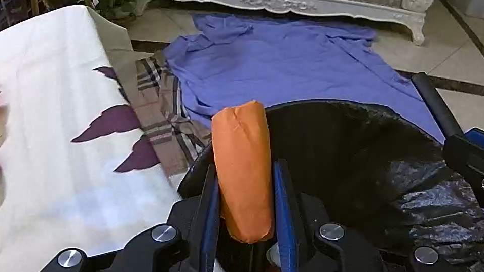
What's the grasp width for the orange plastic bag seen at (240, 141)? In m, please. 0.019
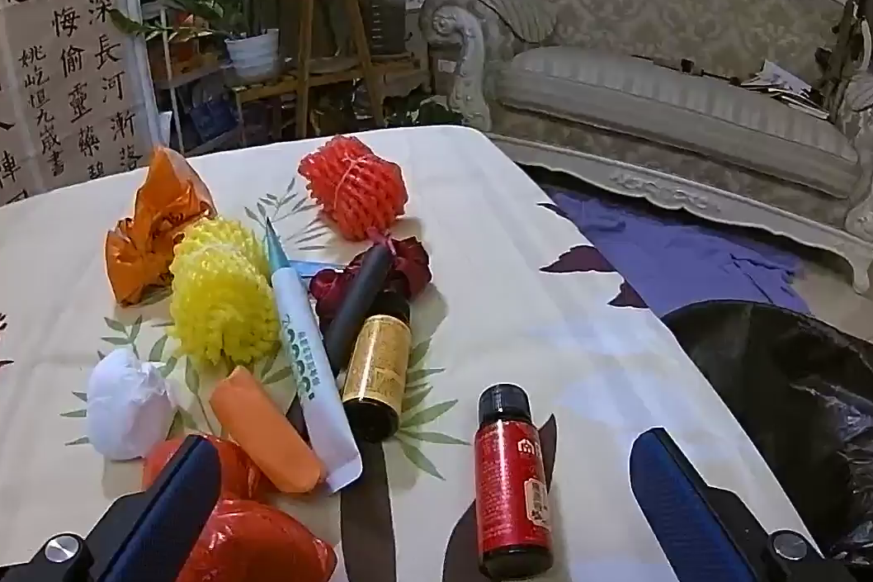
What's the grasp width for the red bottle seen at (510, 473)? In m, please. 0.022
